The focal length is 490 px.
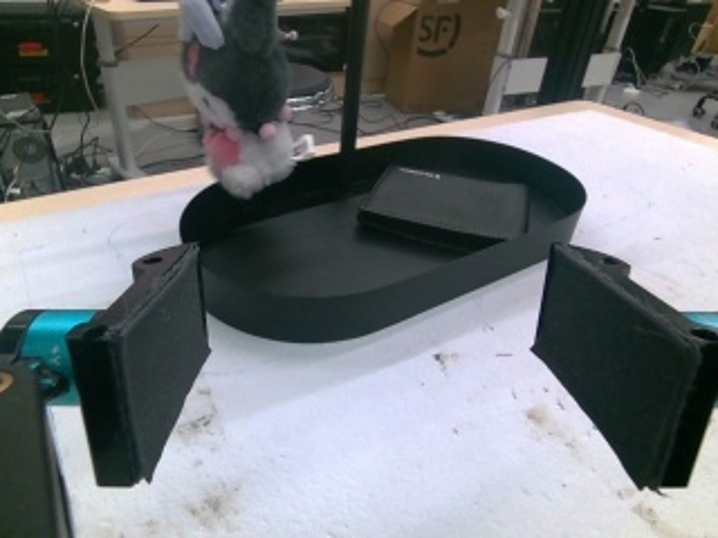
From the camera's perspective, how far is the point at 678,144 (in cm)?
55.4

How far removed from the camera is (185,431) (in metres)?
0.200

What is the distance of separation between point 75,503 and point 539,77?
2432mm

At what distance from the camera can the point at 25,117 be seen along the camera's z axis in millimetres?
1325

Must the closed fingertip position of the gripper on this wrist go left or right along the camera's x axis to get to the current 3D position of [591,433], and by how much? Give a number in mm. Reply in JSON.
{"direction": "right", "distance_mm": 98}

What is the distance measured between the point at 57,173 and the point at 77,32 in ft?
3.340

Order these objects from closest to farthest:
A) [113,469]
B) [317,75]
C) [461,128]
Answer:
[113,469] → [461,128] → [317,75]

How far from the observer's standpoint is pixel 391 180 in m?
0.379

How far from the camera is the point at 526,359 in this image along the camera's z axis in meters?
0.253

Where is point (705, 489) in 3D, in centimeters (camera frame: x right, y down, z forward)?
(13.8, 8.8, 20.1)

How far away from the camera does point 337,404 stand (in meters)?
0.219

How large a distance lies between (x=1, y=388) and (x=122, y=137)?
5.874ft

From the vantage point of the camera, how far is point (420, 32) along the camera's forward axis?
236.7 centimetres

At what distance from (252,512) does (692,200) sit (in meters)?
0.439

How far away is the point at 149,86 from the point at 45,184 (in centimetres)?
51.2

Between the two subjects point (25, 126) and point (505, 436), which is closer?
point (505, 436)

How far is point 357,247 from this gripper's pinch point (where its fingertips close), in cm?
21.4

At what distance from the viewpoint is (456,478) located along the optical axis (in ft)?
0.638

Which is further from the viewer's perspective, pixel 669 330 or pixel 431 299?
pixel 431 299

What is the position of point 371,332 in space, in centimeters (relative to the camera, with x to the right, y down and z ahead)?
(0.6, 3.4, 25.9)

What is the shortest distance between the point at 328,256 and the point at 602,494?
0.192 meters

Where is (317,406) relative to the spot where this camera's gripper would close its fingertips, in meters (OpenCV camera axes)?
(-0.022, 0.054, 0.103)

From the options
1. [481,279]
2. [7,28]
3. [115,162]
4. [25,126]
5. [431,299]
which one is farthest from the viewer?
[7,28]

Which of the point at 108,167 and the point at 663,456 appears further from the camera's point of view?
the point at 108,167

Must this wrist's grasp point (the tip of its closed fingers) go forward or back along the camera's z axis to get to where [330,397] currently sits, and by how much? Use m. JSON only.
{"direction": "forward", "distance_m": 0.108}

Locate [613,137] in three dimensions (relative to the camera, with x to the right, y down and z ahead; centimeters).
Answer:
(28.3, -14.7, 55.9)

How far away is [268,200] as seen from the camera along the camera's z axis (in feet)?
1.163
